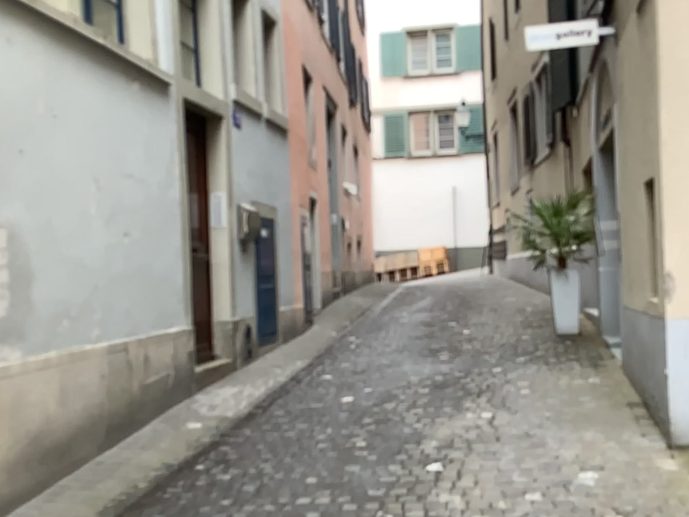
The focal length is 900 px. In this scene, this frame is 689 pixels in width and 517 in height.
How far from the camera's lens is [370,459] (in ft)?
16.2

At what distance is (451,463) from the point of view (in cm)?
476

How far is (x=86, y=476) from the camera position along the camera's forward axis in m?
4.86

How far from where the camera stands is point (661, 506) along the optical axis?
3.90 metres

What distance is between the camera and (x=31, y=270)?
463 centimetres

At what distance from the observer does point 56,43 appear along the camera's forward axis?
4.96 metres

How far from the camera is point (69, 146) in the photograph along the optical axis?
5.09m
